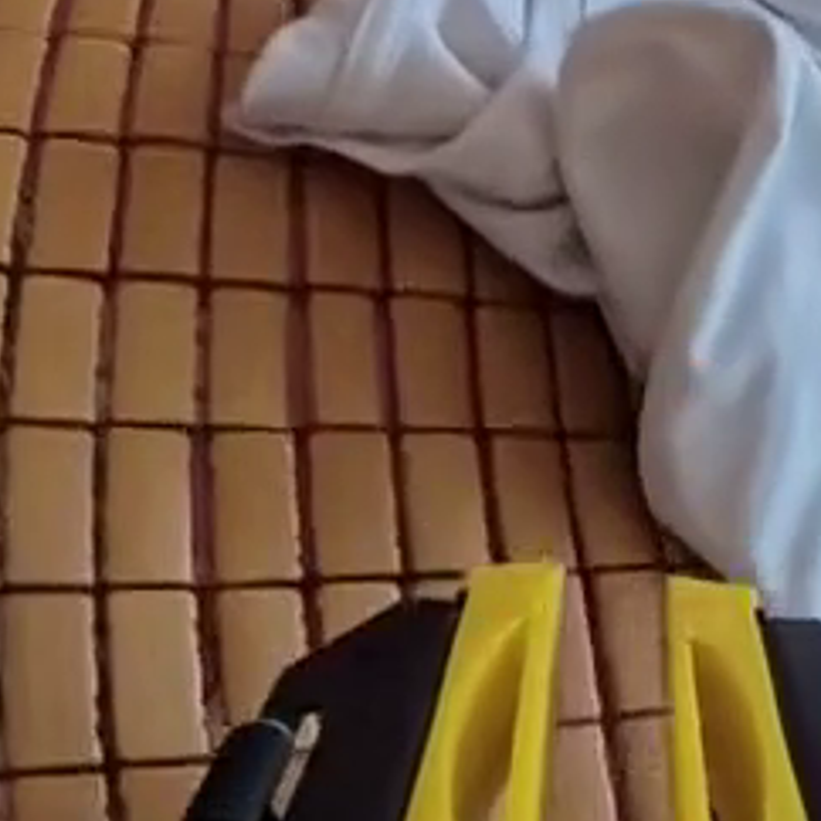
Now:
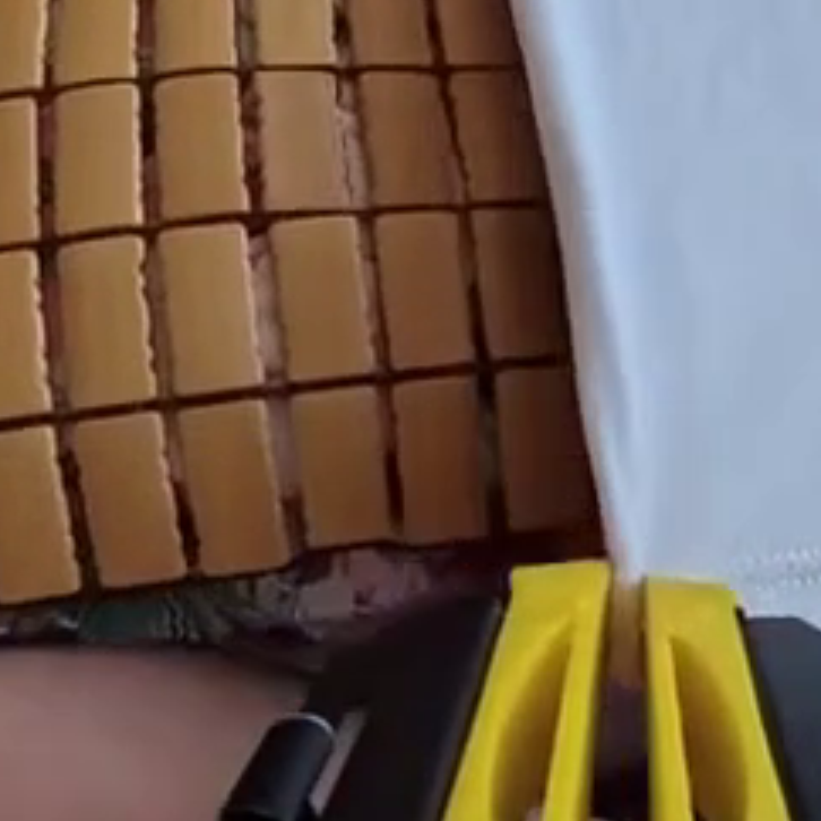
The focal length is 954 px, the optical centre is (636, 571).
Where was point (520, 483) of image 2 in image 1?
out of view
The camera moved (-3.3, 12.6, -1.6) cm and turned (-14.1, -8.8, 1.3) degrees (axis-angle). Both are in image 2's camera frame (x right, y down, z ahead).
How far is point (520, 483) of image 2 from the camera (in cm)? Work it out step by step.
In image 1: out of view, so can't triangulate
Depth by eye ≈ 23.0 cm
